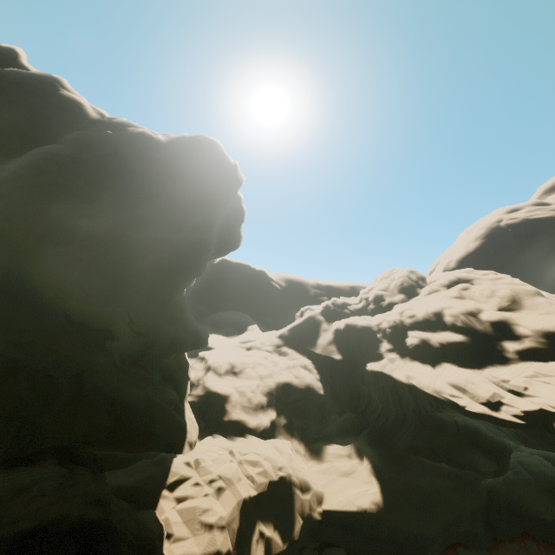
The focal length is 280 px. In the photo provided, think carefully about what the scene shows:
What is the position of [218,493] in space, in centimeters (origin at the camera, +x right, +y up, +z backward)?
(-352, -1302, -1670)

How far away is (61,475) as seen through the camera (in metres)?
9.55

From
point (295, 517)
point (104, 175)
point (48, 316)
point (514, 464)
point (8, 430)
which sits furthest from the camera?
point (514, 464)

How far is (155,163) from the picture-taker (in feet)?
65.3

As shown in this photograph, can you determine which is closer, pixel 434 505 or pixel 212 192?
pixel 212 192

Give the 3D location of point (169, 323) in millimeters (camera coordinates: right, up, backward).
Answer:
(-6936, -2981, -17828)

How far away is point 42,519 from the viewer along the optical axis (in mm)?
7262

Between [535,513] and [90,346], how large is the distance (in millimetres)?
38350

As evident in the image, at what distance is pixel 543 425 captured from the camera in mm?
16172

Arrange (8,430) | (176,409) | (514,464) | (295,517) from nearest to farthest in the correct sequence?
(8,430) → (176,409) → (295,517) → (514,464)

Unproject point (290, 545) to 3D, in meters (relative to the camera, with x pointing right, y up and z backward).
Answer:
(0.79, -16.84, -17.41)

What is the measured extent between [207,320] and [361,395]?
27397 mm

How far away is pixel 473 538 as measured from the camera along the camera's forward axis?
76.5 ft

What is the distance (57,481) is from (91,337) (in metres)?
6.30

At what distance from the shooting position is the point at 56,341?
12430mm

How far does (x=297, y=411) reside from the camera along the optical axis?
29.1 m

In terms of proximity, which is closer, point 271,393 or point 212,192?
point 212,192

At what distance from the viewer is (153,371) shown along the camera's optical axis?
15.9 metres

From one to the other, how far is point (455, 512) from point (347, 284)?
197ft

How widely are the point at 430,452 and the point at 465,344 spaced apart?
32.0 feet

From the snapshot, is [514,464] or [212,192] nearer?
[212,192]

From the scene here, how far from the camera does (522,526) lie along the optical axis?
25.0 m

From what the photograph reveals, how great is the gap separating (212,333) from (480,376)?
30700mm
